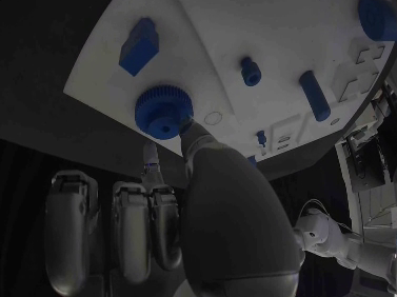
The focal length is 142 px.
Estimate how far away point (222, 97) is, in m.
0.138
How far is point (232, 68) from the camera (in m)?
0.091
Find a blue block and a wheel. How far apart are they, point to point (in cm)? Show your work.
Blue block: at (138, 45), depth ≈ 6.0 cm
Wheel: at (162, 111), depth ≈ 12.2 cm
Offset across the image ≈ 1.0 cm
Depth offset = 12.2 − 6.0 = 6.2 cm
Total distance = √(offset across the image² + depth offset²) = √(1.0² + 6.2²) = 6.3 cm
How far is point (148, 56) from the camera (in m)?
0.066
